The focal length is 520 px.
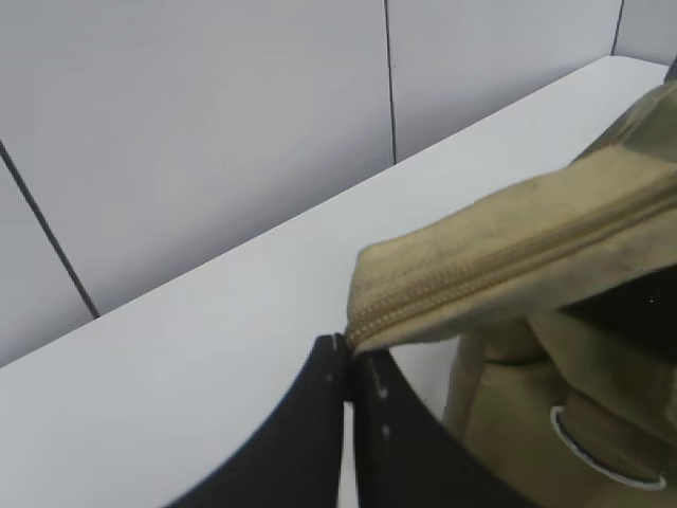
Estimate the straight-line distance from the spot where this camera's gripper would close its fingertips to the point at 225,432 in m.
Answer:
0.24

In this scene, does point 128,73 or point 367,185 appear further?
point 367,185

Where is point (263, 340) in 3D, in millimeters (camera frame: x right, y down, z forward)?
(-59, 77, 393)

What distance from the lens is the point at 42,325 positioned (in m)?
0.44

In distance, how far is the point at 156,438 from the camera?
13.13 inches

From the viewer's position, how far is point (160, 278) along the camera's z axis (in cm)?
49.5

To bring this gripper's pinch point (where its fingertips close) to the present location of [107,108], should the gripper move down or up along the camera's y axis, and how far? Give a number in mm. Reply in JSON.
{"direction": "up", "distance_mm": 132}

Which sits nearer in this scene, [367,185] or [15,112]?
[15,112]

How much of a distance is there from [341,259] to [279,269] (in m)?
0.06

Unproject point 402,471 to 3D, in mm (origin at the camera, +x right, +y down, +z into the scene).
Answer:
(8, 31, 69)

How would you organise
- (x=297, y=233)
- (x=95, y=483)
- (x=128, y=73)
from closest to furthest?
(x=95, y=483) → (x=128, y=73) → (x=297, y=233)

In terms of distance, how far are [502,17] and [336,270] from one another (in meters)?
0.38

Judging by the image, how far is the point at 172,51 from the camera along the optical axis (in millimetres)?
407

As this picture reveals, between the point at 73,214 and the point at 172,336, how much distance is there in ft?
0.43

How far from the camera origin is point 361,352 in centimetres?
10.6

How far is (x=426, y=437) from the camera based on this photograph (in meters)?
0.08

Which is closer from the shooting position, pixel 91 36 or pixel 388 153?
pixel 91 36

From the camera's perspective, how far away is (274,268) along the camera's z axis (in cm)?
45.6

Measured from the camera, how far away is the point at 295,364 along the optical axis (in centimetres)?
37.4

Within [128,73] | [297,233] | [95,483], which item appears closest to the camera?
[95,483]

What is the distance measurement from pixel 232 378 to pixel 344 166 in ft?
0.95

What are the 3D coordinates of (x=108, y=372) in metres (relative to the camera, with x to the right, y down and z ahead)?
(-0.168, 0.096, 0.378)

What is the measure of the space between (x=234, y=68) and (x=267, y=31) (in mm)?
42

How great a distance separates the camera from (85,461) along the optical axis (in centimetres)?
32.4

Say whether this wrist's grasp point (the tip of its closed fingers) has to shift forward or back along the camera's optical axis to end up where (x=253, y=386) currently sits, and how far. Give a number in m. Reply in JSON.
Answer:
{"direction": "forward", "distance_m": 0.239}

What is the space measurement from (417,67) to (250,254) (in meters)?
0.28

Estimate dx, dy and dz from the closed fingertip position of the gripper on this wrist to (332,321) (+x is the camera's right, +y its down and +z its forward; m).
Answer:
(-0.009, 0.032, 0.283)
